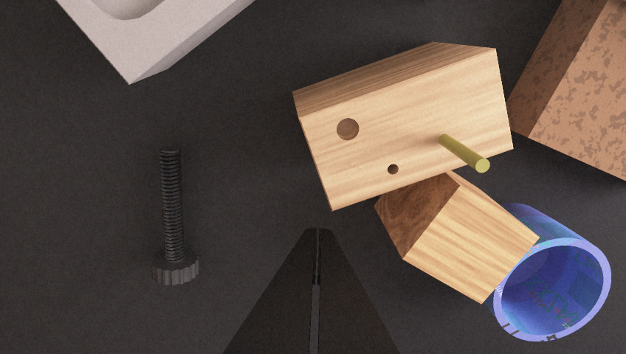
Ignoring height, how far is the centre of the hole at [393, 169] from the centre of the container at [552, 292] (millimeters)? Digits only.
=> 112
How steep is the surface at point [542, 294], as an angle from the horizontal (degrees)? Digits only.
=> 87
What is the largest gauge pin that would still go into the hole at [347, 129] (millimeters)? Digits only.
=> 8
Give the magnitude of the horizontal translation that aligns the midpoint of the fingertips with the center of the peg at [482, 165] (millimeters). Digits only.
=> 64
